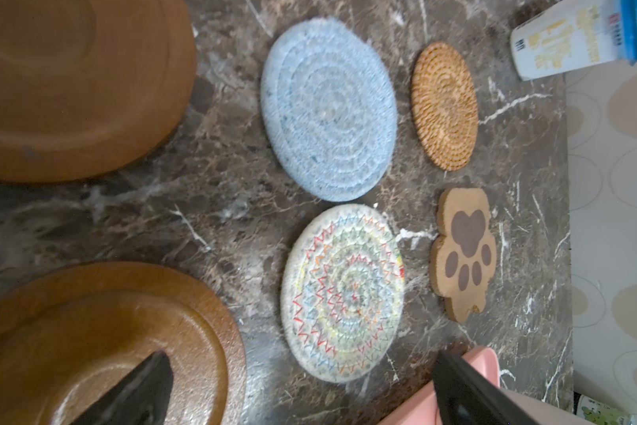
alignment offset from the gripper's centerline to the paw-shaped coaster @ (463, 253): 0.152 meters to the right; 0.055 meters down
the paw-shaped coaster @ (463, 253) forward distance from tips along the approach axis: 0.148 meters
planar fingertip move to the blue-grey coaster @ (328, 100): 0.016 meters to the right; 0.074 meters up
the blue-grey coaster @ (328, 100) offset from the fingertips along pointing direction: 0.113 meters
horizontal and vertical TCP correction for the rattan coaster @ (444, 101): 0.128 meters to the right; 0.066 meters up
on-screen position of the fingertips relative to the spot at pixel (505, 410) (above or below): above
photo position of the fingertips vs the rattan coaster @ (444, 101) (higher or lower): lower
